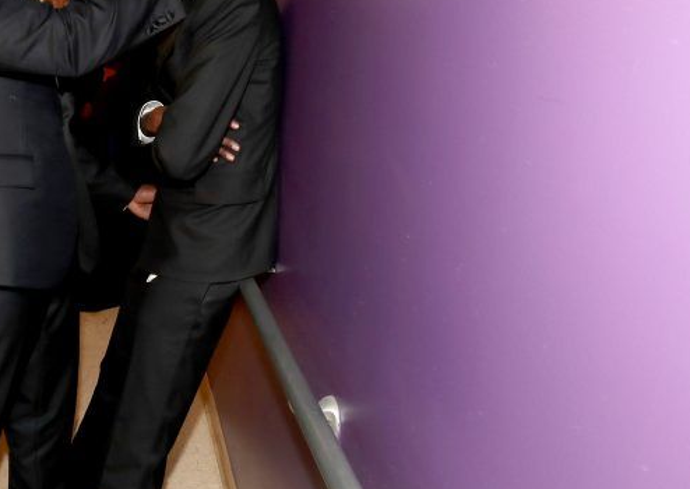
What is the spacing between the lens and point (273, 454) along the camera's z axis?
1994 millimetres

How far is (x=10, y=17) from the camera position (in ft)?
4.74

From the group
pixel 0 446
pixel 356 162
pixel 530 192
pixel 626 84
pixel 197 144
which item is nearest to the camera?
pixel 626 84

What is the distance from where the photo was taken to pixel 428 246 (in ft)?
3.18

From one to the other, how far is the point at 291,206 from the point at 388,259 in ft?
2.02

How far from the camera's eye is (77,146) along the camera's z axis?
1897 millimetres

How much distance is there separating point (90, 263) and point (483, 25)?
1.35 metres

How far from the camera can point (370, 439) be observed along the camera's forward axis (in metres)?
1.19

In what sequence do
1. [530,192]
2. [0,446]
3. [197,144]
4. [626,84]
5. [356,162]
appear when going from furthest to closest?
1. [0,446]
2. [197,144]
3. [356,162]
4. [530,192]
5. [626,84]

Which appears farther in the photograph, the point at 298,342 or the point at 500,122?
the point at 298,342

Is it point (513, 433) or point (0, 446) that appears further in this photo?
point (0, 446)

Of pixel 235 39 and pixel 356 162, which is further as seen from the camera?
pixel 235 39

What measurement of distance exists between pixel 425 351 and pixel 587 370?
329 mm

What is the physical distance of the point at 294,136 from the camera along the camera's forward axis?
65.0 inches

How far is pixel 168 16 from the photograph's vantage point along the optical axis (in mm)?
1529

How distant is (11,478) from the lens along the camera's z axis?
2118 mm

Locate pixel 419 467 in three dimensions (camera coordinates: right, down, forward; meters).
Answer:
(0.09, 0.28, 1.01)

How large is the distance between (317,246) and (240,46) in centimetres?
41

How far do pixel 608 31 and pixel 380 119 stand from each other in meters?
0.51

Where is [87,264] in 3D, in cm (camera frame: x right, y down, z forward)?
(-65, 5, 189)

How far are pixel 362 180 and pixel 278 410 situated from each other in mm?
933

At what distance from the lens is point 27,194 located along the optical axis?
5.42ft

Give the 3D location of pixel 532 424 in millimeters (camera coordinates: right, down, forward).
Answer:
(170, 165, 750)
